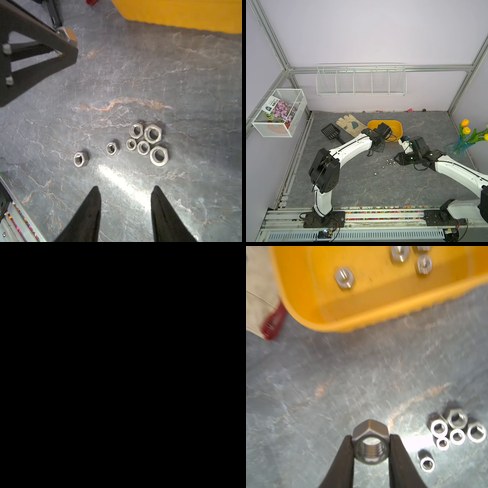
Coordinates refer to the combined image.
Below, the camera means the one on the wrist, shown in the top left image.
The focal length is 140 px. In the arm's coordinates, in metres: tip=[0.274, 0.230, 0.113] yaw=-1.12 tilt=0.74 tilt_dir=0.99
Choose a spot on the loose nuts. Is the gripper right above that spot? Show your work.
Loose nuts: at (149, 138)
Going straight down, the gripper lands at: (156, 169)
Gap right in the image ≈ -0.007 m
Gap up in the image ≈ 0.039 m
Image right, in the arm's axes = (cos(yaw), sin(yaw)) = (cos(-1.12), sin(-1.12)) = (0.436, -0.900)
Image up, in the arm's axes = (-sin(yaw), cos(yaw)) = (0.900, 0.436)
Move = gap right × image right + gap up × image up = -0.007 × (0.436, -0.900) + 0.039 × (0.900, 0.436) = (0.032, 0.023) m
New position = tip + move = (0.274, 0.230) + (0.032, 0.023) = (0.306, 0.253) m
Length of the move = √(0.032² + 0.023²) = 0.039 m
Lined up (within 0.02 m)? 0.039 ≥ 0.02, so no
